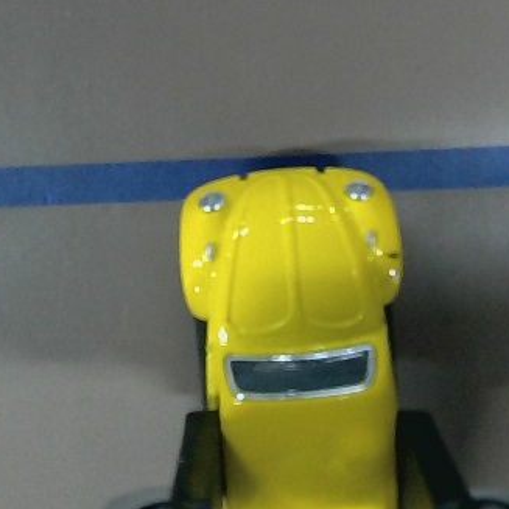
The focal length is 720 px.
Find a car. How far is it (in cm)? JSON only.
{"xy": [296, 344], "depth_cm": 14.9}
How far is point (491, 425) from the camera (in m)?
0.190
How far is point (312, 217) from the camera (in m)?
0.155
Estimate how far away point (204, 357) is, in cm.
17.7
